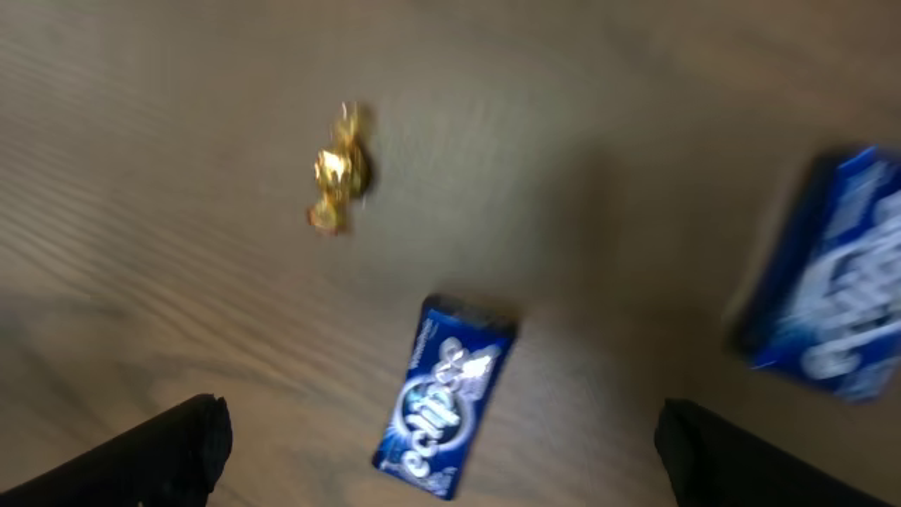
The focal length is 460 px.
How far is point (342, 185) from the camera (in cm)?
18.9
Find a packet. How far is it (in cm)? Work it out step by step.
Location: (444, 402)
Edges: (405, 383), (485, 410)
Span in pixels = √((485 − 405)² + (410 − 383)²) = 84 px
Real span ≈ 3.4 cm
Depth = focal length × real span ÷ span in pixels = 460 × 3.4 ÷ 84 = 18.6 cm
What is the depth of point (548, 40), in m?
0.17
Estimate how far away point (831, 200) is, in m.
0.15
